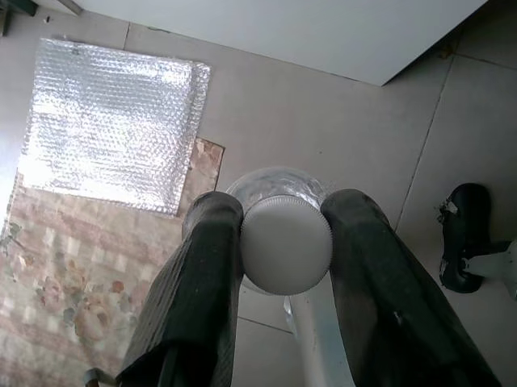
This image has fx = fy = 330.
which of the silvery bubble-wrap sheet and the white ribbed cap does the camera see from farther away

the silvery bubble-wrap sheet

The silvery bubble-wrap sheet less wide than 10 cm? Return a boolean.

false

Measure the floral rug at (81, 260) to the white ribbed cap at (286, 235), straight line.

70.6 cm

